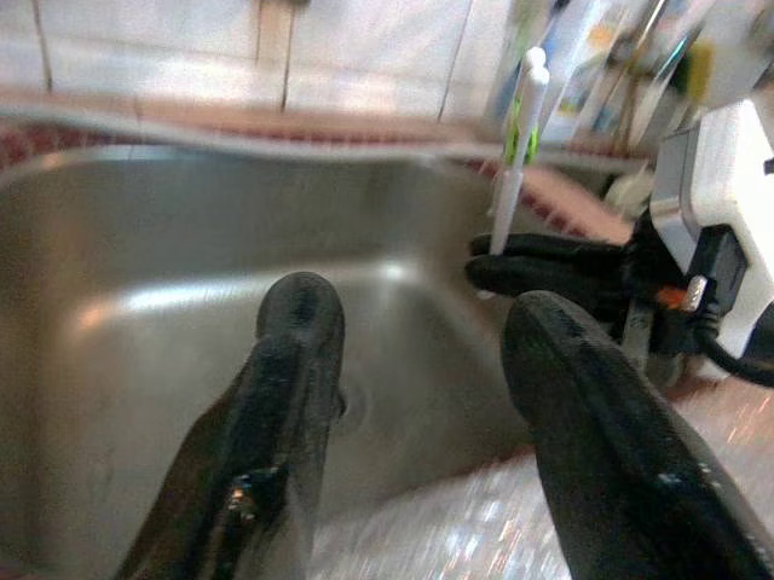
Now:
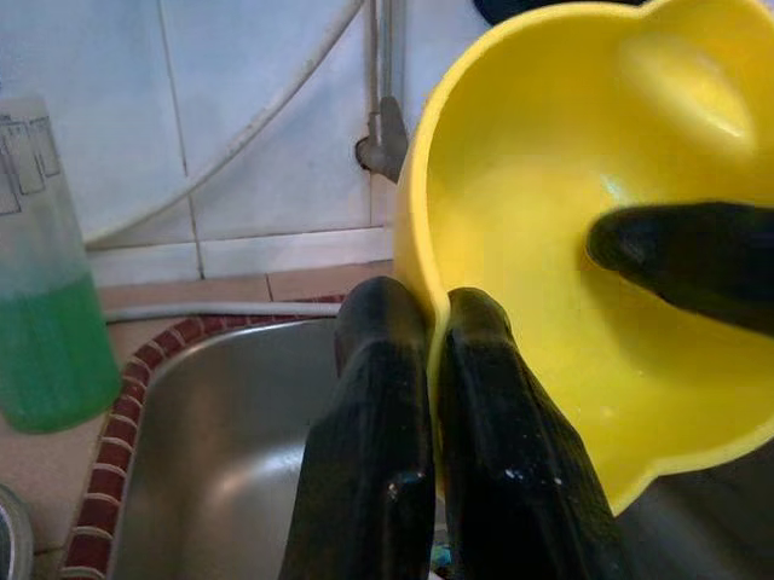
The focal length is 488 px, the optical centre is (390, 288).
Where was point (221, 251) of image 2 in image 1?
[74, 56]
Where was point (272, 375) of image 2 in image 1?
[142, 203]
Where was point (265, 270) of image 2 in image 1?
[131, 89]
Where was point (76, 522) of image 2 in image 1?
out of view
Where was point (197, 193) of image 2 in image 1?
out of view
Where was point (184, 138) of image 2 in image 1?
out of view
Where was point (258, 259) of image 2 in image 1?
[122, 74]
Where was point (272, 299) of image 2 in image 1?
[142, 119]
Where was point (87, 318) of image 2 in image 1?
out of view
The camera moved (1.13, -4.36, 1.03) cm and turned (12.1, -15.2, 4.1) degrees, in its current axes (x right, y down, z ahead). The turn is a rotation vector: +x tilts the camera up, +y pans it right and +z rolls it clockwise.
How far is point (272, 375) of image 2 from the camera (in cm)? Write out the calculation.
Same point in image 1: (142, 203)
Lens distortion: small
Without the rotation = (142, 203) rotated by (-12.1, 15.2, -4.1) degrees = (289, 322)
Parallax in y = 322 - 375 = -53 px
Pixels from centre = 322 - 288 = 34 px
Depth = (focal length * move down - pixels from centre * move ahead) / parallax = (488 * (-4.36) - 34 * 1.03) / (-53) = (-2127.68 - 35.02) / (-53) = -2162.7 / (-53) = 40.8 cm
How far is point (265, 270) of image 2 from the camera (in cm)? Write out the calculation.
Same point in image 1: (131, 89)
Lens distortion: small
Without the rotation = (131, 89) rotated by (-12.1, 15.2, -4.1) degrees = (281, 226)
Parallax in y = 226 - 270 = -44 px
Pixels from centre = 226 - 288 = -62 px
Depth = (focal length * move down - pixels from centre * move ahead) / parallax = (488 * (-4.36) - (-62) * 1.03) / (-44) = (-2127.68 - (-63.86)) / (-44) = -2063.82 / (-44) = 46.9 cm
